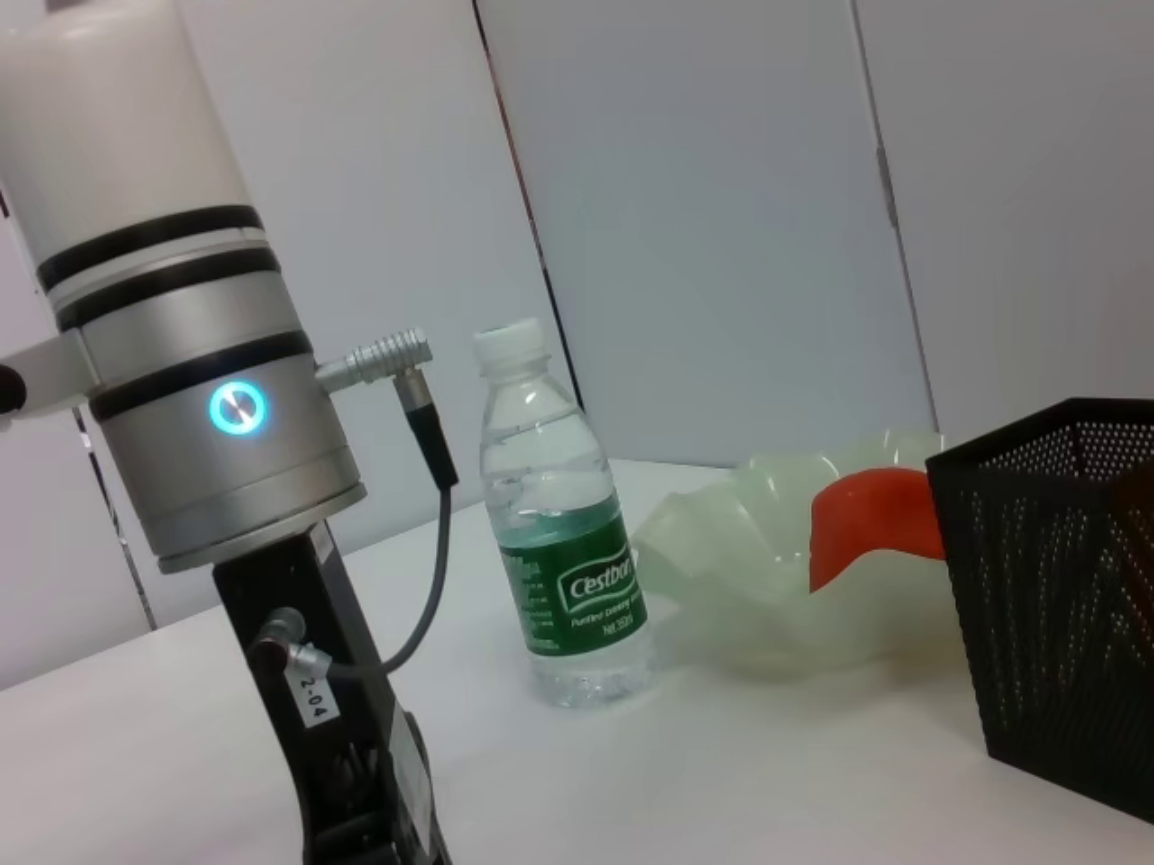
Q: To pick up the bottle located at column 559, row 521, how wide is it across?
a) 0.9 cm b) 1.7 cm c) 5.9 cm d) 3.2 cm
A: c
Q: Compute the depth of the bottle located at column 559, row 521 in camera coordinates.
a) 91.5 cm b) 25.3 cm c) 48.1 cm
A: c
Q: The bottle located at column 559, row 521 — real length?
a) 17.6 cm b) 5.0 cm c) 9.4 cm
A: a
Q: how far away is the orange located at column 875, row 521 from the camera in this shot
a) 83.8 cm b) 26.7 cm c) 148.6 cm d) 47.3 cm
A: d
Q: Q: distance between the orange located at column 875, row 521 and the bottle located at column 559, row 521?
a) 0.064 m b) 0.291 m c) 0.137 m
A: c
